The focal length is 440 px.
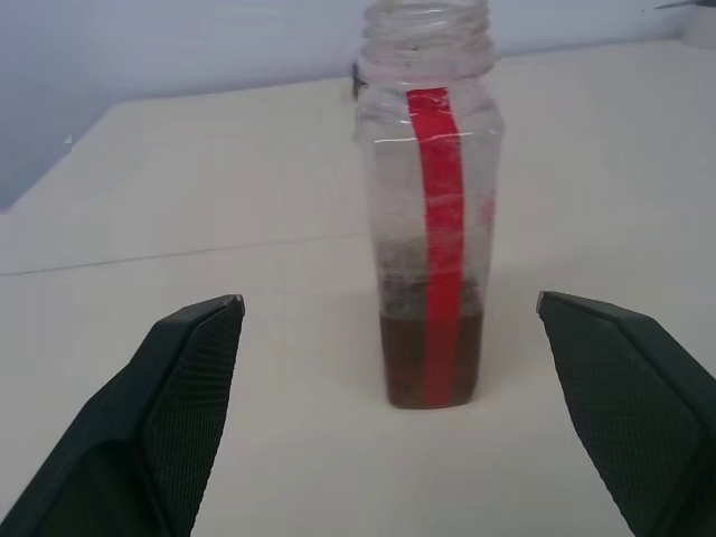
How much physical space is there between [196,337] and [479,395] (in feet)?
0.54

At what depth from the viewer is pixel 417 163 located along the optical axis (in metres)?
0.14

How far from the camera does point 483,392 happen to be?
208 mm

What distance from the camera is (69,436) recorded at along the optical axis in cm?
5.8

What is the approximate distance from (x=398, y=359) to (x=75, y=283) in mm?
249

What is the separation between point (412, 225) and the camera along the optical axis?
0.15 metres

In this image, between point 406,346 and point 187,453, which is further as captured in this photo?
point 406,346

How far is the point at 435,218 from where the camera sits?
0.15 metres

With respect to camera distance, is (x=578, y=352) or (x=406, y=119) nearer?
(x=578, y=352)

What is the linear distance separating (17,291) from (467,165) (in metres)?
0.33

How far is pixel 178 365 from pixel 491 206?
117 millimetres

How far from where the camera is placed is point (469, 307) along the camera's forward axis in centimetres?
17.4

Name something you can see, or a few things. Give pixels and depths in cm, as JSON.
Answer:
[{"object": "reddish-brown drink", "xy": [431, 358], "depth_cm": 18.9}]

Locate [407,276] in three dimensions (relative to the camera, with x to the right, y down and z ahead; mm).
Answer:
(18, 2, 165)

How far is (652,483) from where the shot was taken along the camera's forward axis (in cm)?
6.5

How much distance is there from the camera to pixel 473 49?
12.9 centimetres

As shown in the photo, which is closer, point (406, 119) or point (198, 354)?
point (198, 354)

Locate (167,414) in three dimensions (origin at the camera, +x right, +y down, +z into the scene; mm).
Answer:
(-28, 21, 63)
